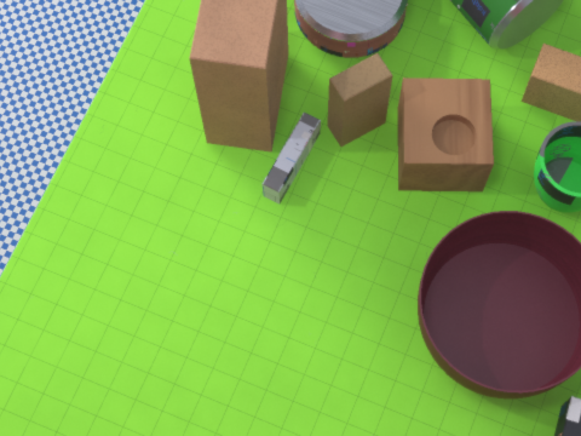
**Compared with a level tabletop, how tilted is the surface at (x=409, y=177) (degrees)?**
Roughly 90 deg.

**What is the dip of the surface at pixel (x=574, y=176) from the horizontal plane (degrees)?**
Roughly 0 deg.

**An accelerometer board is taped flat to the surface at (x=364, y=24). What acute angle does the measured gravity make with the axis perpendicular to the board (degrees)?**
Roughly 1 deg.

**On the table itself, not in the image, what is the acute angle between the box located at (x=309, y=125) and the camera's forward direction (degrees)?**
Roughly 30 deg.

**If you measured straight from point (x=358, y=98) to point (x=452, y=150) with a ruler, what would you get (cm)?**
Roughly 7.6 centimeters.

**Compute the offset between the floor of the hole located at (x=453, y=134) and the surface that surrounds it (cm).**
Roughly 1.0 centimeters.

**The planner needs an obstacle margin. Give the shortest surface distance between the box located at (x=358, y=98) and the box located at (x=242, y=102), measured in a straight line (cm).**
Roughly 3.7 centimeters.

